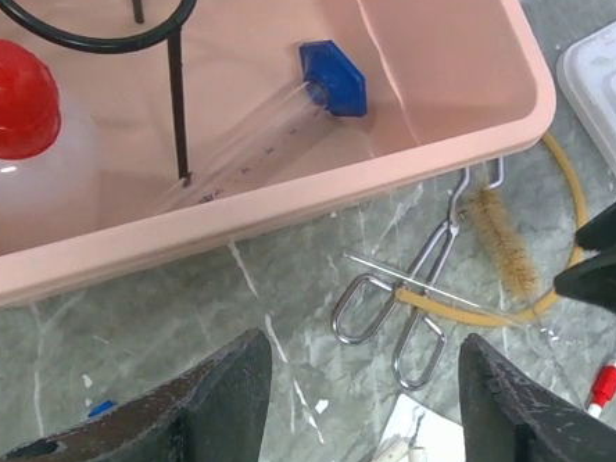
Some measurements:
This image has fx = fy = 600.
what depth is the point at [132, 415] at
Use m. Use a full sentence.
Looking through the camera, the point at [132, 415] is about 0.093 m away.
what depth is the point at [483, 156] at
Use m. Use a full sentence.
Looking through the camera, the point at [483, 156] is about 0.266 m away.
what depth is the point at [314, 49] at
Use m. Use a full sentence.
Looking through the camera, the point at [314, 49] is about 0.377 m away.
